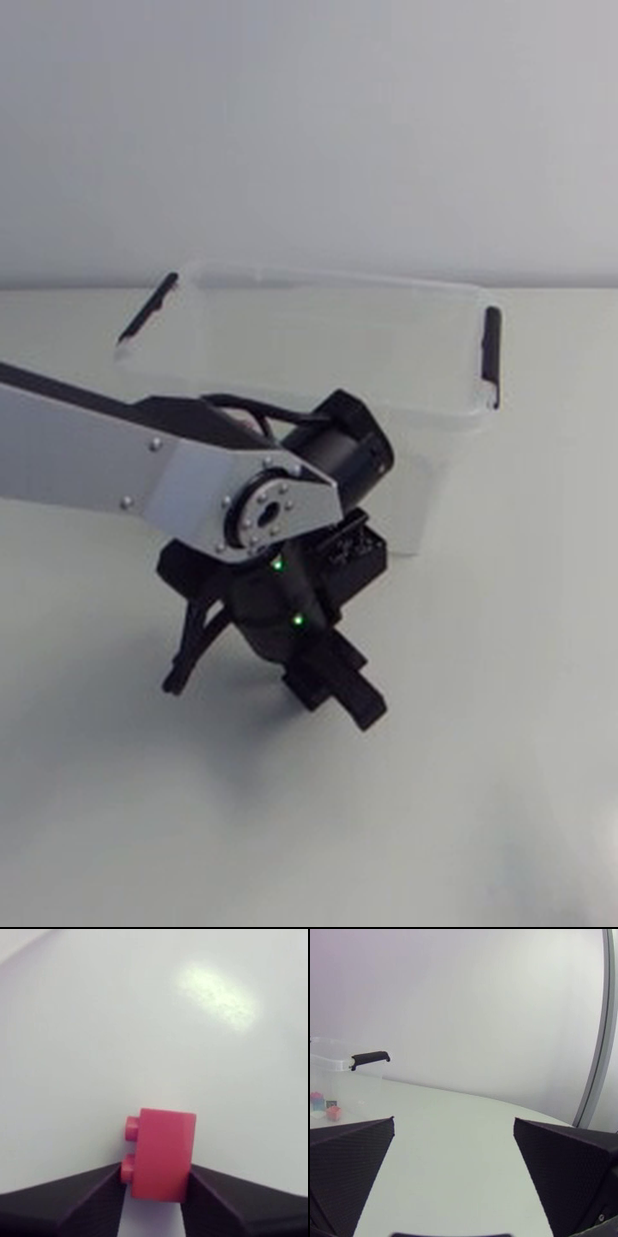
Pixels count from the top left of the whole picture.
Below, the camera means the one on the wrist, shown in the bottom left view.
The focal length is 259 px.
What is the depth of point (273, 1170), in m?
0.118
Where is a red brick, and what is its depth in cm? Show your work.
Location: (161, 1151)
Opposite edges: (152, 1200), (162, 1109)
Apparent size = √((162 - 152)² + (1200 - 1109)²) = 92 px
True size ≈ 3.5 cm
Depth = focal length · true size / apparent size = 259 · 3.5 / 92 = 9.9 cm
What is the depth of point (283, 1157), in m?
0.119
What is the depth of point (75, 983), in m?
0.122
